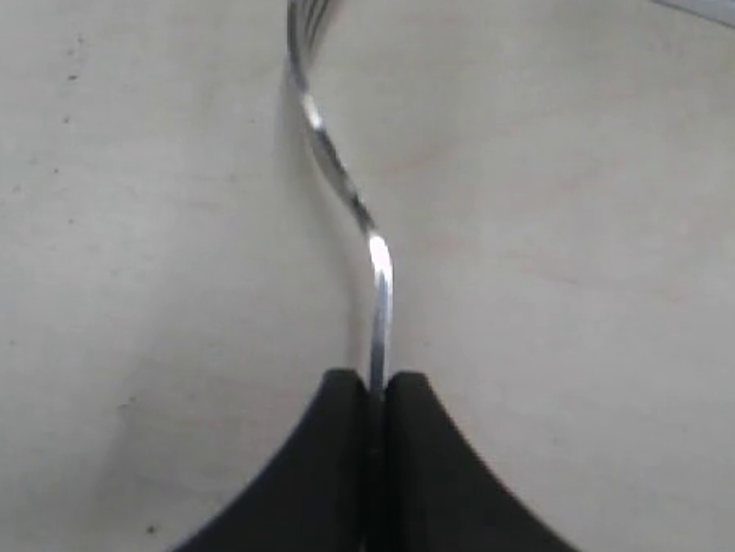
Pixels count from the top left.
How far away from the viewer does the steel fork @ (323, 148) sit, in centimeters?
It's 14.3 cm away.
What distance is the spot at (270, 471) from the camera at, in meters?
0.087 m or so.
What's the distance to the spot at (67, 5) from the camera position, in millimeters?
Estimated at 136 mm.
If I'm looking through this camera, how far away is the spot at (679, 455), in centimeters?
It's about 15.2 cm away.
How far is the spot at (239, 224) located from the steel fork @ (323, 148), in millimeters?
About 21 mm, straight-line.
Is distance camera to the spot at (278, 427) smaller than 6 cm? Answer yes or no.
no
